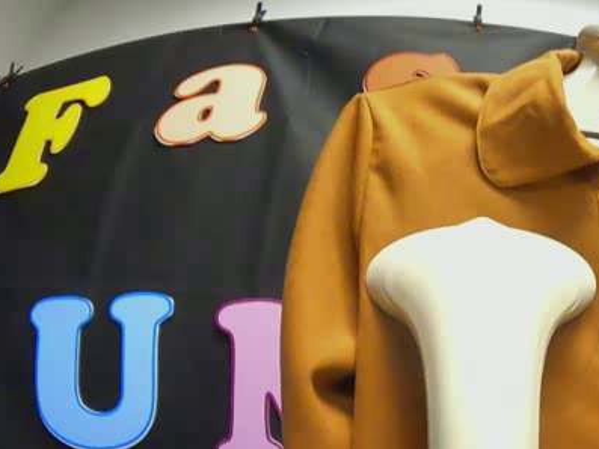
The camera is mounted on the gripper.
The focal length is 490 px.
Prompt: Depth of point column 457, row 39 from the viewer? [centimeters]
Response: 105.6 cm or so.

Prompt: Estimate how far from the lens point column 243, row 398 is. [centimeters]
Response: 78.7 cm.

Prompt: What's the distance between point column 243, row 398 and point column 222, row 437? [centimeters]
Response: That's roughly 8.6 cm.

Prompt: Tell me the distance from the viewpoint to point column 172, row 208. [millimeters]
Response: That's 951 mm.

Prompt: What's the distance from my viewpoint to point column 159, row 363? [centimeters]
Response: Close to 83.3 cm.

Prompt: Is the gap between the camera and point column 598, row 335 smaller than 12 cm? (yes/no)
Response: No.

